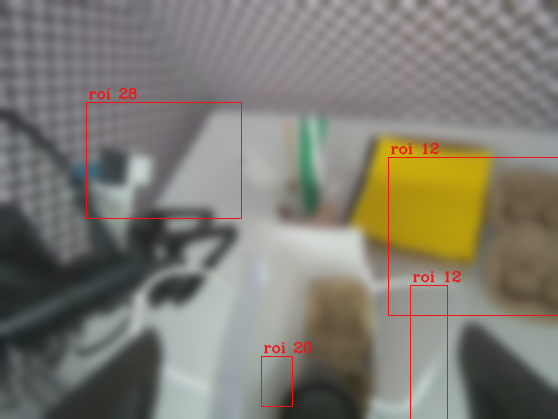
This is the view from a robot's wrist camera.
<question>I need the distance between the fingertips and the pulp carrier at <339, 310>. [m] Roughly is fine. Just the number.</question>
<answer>0.40</answer>
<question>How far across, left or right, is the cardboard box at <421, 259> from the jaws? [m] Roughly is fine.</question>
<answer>right by 0.20</answer>
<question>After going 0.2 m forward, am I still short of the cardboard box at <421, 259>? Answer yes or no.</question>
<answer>Yes</answer>
